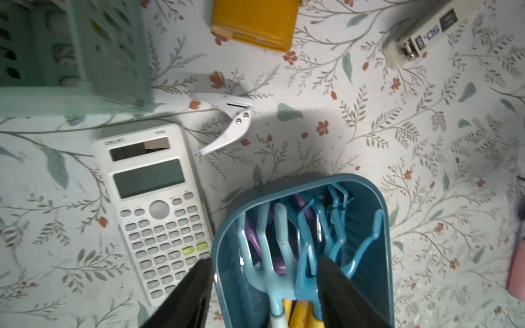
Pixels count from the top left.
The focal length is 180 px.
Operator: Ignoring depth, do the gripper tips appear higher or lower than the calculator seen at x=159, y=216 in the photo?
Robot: lower
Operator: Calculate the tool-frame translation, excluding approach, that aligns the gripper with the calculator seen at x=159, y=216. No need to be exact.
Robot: left 10cm, then down 3cm
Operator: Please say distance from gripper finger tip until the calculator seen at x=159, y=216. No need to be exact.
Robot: ~13cm
